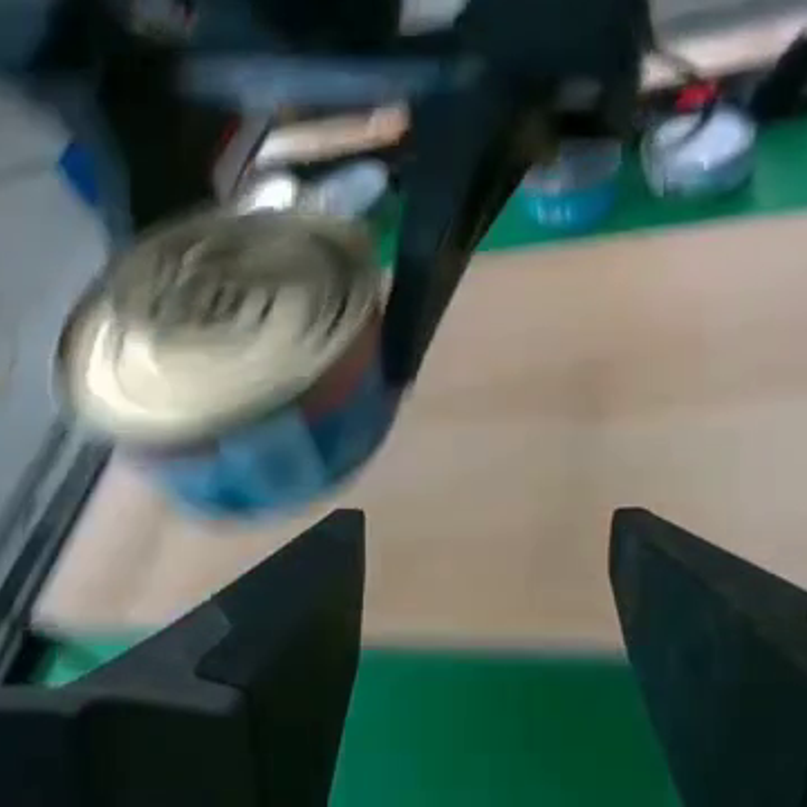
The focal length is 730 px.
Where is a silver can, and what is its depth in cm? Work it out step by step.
Location: (220, 357)
Endpoints: (56, 387), (378, 346)
Size in the image = √((378 - 56)² + (387 - 346)²) = 325 px
Physical size ≈ 7.8 cm
Depth = focal length × physical size / size in the image = 730 × 7.8 / 325 = 17.5 cm
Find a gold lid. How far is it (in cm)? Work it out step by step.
Location: (225, 312)
Endpoints: (59, 387), (371, 251)
Size in the image = √((371 - 59)² + (387 - 251)²) = 340 px
Physical size ≈ 8.3 cm
Depth = focal length × physical size / size in the image = 730 × 8.3 / 340 = 17.8 cm
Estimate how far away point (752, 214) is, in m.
0.534
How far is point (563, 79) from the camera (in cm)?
15.8
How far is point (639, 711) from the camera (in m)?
0.338
